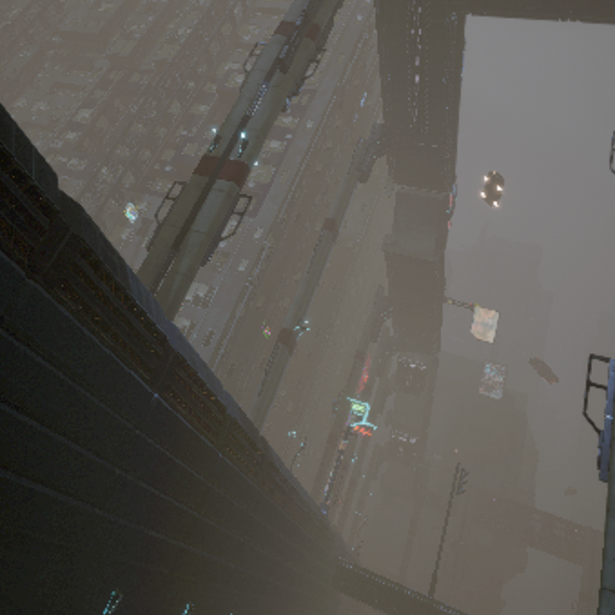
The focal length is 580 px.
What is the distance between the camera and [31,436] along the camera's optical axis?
36.6 ft

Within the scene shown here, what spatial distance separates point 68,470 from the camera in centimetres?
1255

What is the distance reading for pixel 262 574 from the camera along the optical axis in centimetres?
2990

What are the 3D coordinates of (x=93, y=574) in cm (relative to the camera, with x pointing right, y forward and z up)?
(-520, 1514, -625)

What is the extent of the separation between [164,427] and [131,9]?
62324 millimetres

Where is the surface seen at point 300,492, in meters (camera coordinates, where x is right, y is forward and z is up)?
(-0.51, 35.05, -9.99)

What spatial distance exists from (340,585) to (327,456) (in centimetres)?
1315

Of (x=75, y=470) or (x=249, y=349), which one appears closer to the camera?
(x=75, y=470)

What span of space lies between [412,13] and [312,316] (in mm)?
40083

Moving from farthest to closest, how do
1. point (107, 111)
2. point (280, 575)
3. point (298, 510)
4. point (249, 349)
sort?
point (107, 111)
point (249, 349)
point (298, 510)
point (280, 575)

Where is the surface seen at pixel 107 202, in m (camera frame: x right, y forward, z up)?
(-16.52, 46.37, 8.78)

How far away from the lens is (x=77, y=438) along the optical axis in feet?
41.4

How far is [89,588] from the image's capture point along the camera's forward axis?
1516 cm

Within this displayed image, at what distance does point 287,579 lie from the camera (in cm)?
3427

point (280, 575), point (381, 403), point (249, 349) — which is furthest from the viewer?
point (381, 403)

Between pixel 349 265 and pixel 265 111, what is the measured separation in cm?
4802

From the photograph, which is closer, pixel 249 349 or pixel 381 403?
pixel 249 349

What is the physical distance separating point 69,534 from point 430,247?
46.4 metres

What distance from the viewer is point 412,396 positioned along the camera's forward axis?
83.7 metres

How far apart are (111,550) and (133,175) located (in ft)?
128

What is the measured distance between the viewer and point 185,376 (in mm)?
17533

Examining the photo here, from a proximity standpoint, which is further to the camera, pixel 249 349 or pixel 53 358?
pixel 249 349

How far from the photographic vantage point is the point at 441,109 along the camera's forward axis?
4206 centimetres
